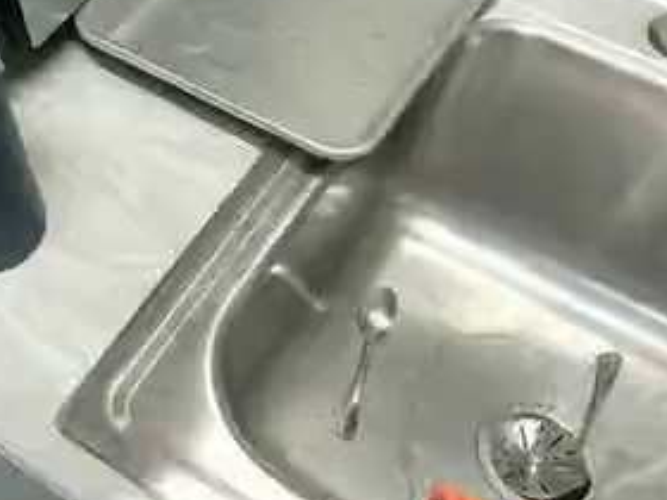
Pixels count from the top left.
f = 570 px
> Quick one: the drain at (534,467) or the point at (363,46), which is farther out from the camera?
The drain at (534,467)
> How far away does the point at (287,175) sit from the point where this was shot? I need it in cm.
39.9 cm
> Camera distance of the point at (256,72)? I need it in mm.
440 mm
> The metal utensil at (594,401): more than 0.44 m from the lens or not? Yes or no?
Yes
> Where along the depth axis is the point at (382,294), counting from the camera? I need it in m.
0.596 m
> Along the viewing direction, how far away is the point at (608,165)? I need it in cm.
55.9 cm
